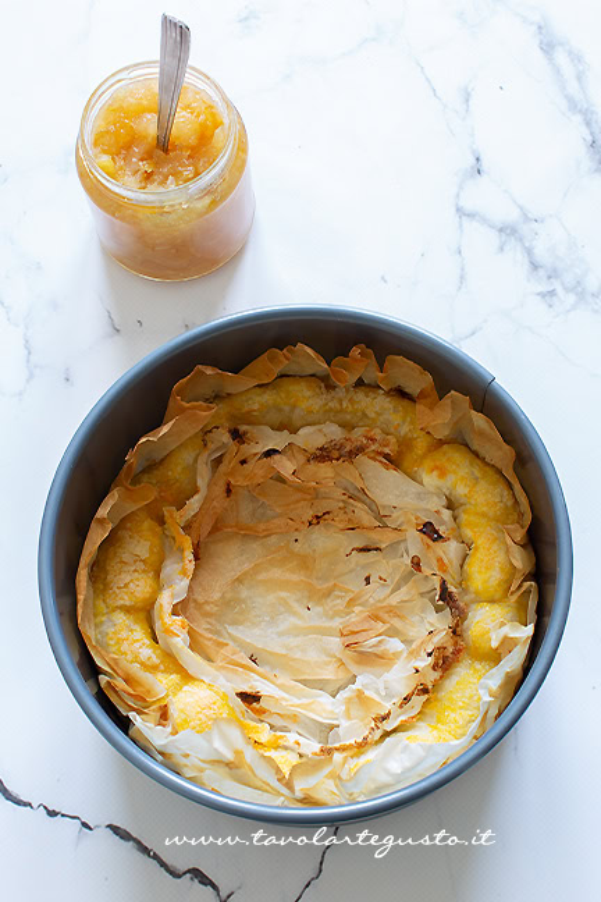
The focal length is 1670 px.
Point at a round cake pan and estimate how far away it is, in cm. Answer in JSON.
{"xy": [146, 415], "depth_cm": 76.2}
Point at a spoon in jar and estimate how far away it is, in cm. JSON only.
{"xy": [170, 74], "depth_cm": 74.2}
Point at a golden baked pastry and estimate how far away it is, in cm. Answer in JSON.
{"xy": [310, 579], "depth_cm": 76.8}
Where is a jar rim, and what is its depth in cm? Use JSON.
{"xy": [162, 192], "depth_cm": 74.3}
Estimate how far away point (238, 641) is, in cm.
75.6
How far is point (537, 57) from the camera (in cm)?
83.2
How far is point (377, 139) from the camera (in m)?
0.820
